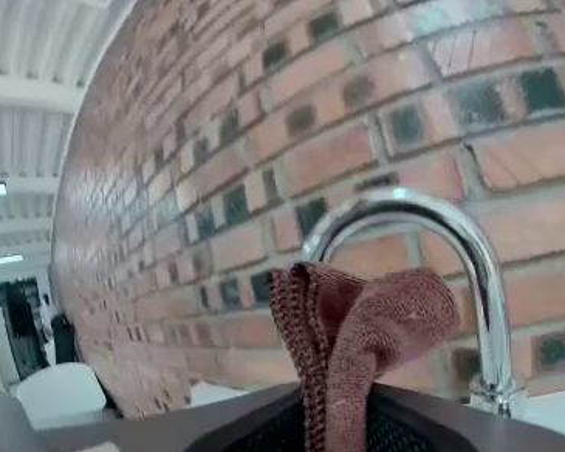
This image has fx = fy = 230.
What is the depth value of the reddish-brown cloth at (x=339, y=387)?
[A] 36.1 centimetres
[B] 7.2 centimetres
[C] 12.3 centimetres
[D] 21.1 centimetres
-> B
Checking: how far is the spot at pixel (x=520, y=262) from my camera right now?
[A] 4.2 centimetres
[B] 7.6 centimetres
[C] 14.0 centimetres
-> C
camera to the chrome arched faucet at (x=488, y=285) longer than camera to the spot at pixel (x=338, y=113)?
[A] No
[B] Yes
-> A
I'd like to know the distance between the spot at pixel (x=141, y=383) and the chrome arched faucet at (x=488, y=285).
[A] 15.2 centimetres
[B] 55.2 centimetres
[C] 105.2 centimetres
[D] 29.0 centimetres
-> C
